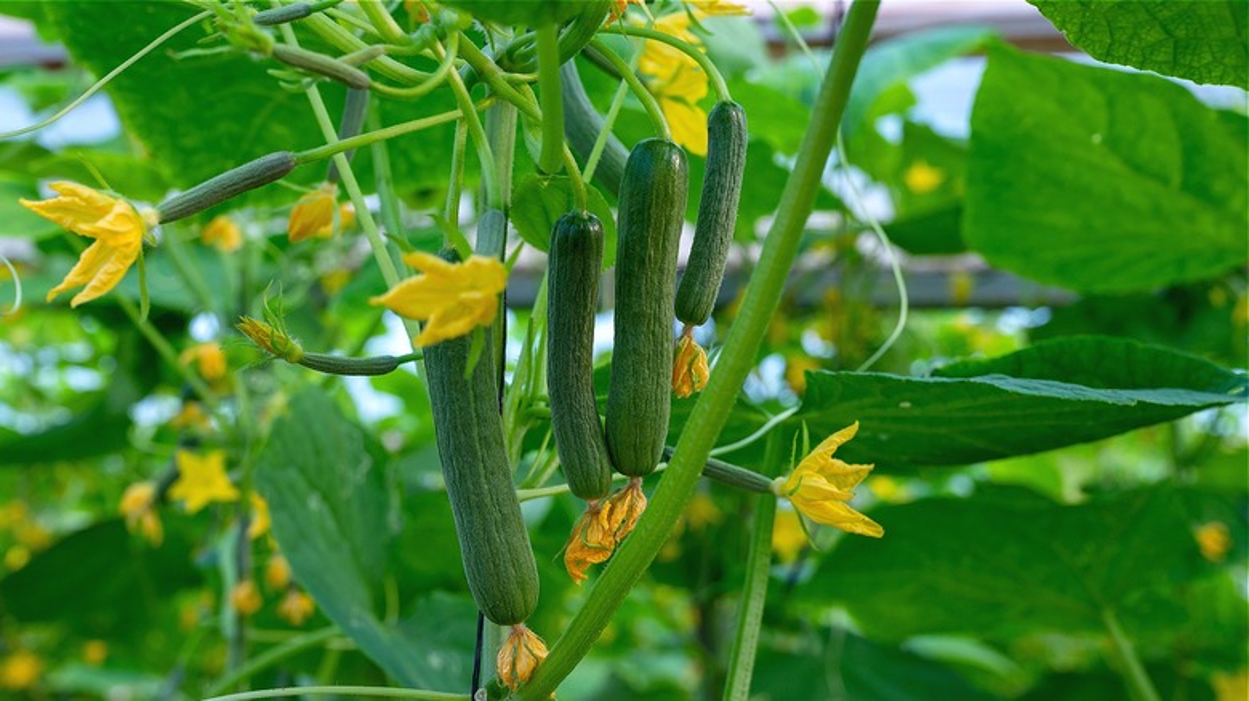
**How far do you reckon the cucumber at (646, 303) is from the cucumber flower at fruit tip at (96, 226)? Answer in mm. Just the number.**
171

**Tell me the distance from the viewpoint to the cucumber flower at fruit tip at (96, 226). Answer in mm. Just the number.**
577

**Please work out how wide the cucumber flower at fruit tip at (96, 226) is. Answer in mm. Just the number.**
41

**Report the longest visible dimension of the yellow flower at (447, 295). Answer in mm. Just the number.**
40

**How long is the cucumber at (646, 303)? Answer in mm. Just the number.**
104

